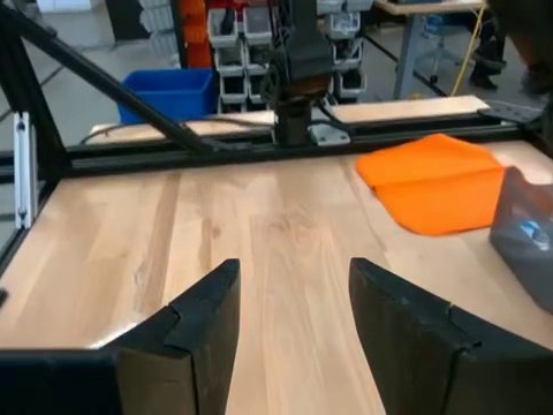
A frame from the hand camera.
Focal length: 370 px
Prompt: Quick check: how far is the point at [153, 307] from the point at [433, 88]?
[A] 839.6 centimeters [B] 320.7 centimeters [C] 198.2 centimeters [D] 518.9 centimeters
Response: B

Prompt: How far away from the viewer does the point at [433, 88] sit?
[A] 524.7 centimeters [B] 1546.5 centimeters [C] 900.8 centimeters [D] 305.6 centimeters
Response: D

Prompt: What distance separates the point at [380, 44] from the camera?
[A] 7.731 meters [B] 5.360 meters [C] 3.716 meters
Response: C

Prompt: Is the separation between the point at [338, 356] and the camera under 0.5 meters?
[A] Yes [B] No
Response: A

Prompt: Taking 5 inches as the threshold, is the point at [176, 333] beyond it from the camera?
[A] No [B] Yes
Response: A

